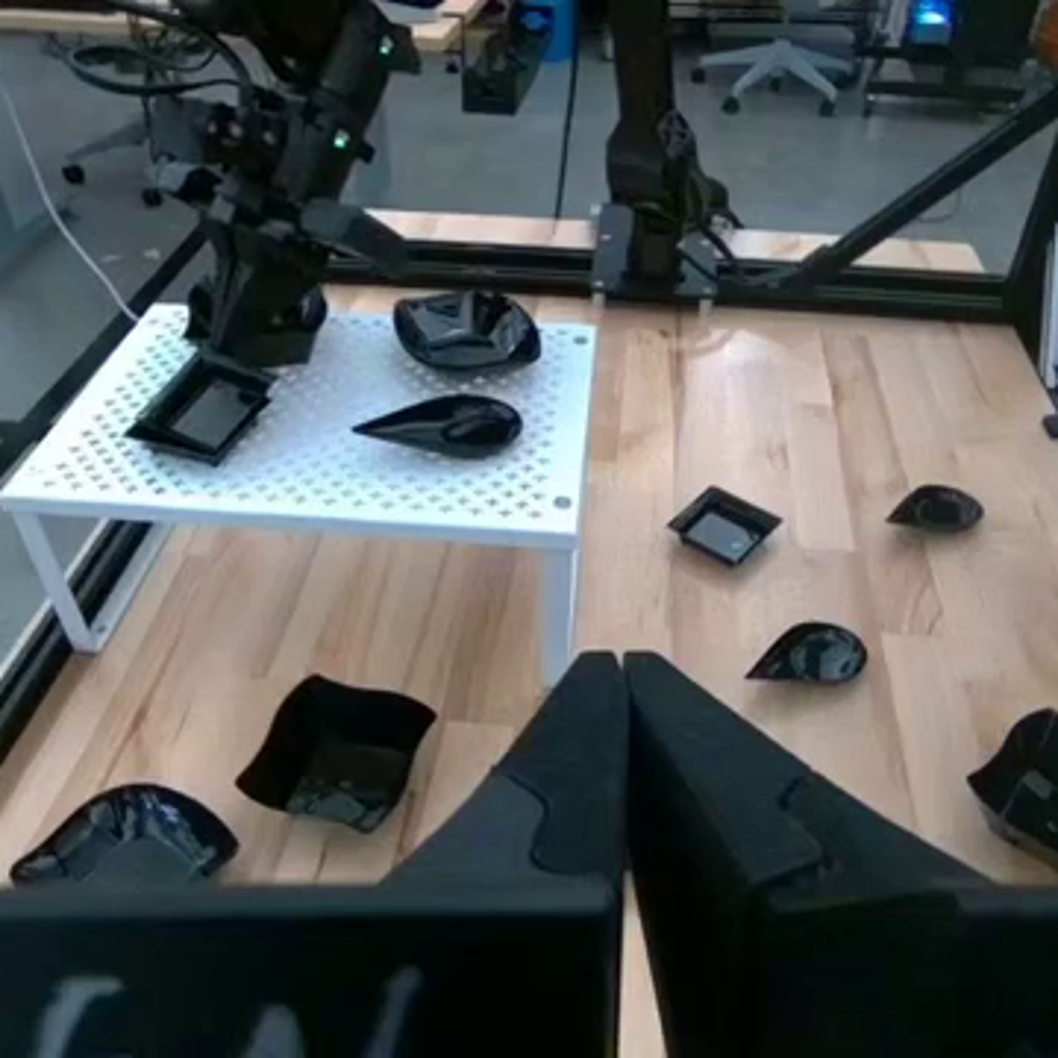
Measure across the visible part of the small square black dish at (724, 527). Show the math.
Actual size ≈ 5.6 cm
Edge pixels: (689, 509), (757, 543)
Apparent size = √((757 − 689)² + (543 − 509)²) = 76 px
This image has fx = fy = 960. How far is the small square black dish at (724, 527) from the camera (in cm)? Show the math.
Depth = focal length × actual size / apparent size = 960 × 5.6 / 76 = 70.7 cm
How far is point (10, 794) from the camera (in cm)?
52.9
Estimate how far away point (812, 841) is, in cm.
6.4
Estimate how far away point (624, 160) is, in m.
0.860
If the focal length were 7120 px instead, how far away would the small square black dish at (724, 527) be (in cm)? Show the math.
Depth = focal length × actual size / apparent size = 7120 × 5.6 / 76 = 524.6 cm
